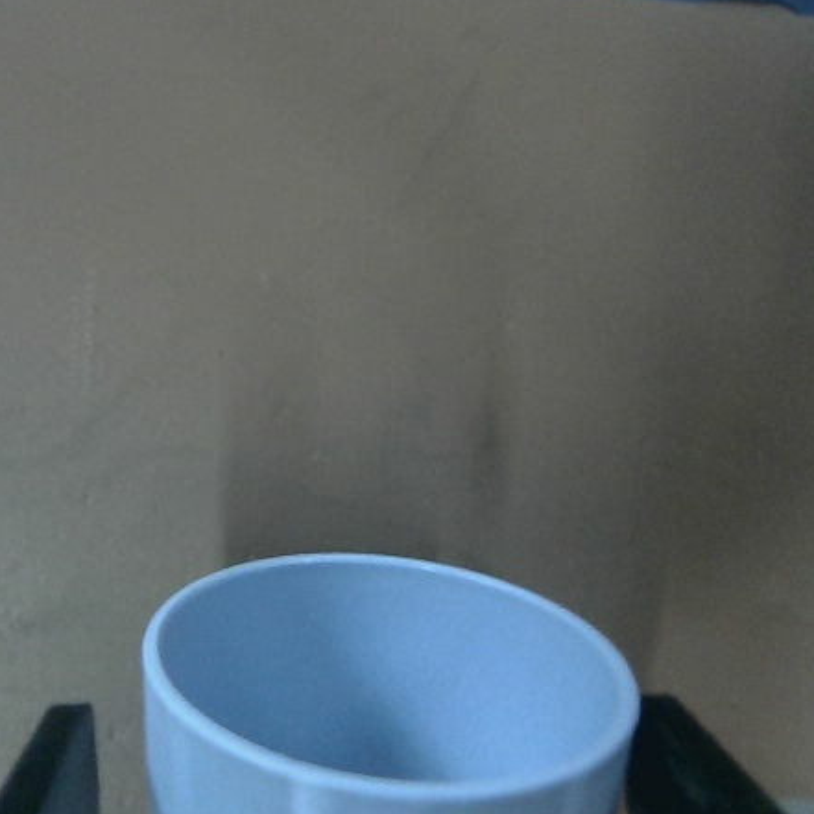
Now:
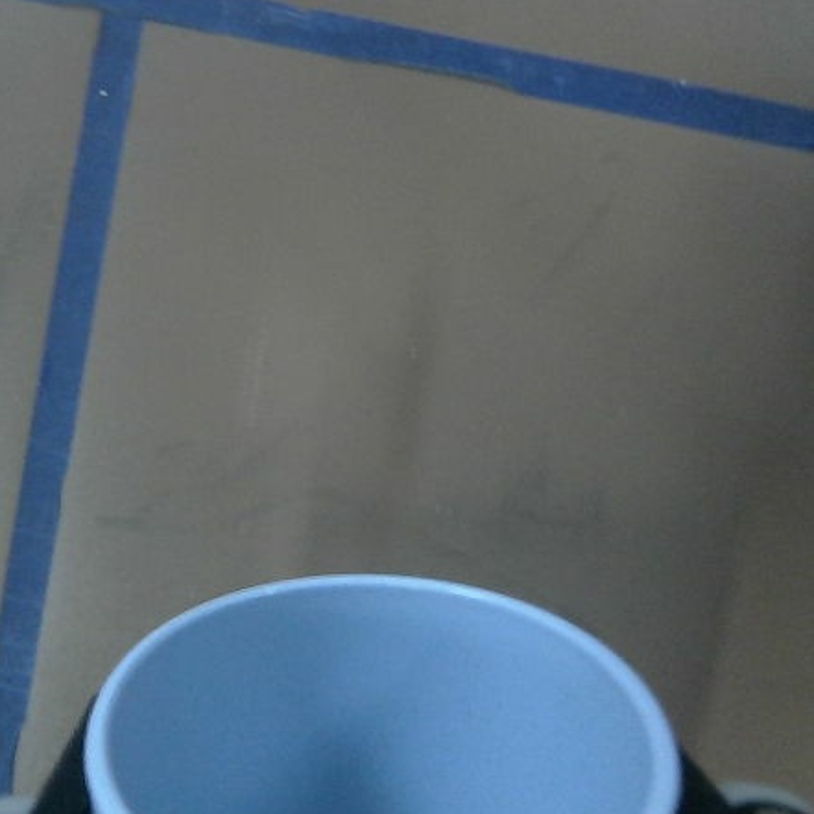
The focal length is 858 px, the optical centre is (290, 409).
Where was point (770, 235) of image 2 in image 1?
[665, 105]
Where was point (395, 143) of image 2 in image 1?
[218, 38]
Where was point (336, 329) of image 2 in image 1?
[173, 262]
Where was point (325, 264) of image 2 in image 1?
[152, 188]
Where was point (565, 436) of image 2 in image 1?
[447, 360]
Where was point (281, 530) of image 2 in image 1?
[135, 496]
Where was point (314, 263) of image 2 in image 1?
[139, 187]
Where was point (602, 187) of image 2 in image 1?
[464, 67]
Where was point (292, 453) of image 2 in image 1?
[138, 408]
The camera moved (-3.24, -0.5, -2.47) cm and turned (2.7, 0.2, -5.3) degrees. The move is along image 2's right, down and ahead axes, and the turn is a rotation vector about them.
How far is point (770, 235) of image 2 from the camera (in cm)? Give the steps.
Match in image 1: (665, 105)
Lens distortion: small
With the camera's turn undone = (665, 105) rotated by (-2.7, -0.2, 5.3) degrees = (680, 185)
Shift in x = 680 − 770 = -90 px
Pixels from centre = 680 − 290 = 390 px
Depth = (focal length × move right − pixels from centre × move ahead) / shift = (858 × (-3.24) − 390 × (-2.47)) / (-90) = (-2779.92 − (-963.3)) / (-90) = -1816.62 / (-90) = 20.2 cm
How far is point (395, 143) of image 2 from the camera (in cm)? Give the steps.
Match in image 1: (218, 38)
Lens distortion: small
With the camera's turn undone = (218, 38) rotated by (-2.7, -0.2, 5.3) degrees = (248, 80)
Shift in x = 248 − 395 = -147 px
Pixels from centre = 248 − 290 = -42 px
Depth = (focal length × move right − pixels from centre × move ahead) / shift = (858 × (-3.24) − (-42) × (-2.47)) / (-147) = (-2779.92 − 103.74) / (-147) = -2883.66 / (-147) = 19.6 cm
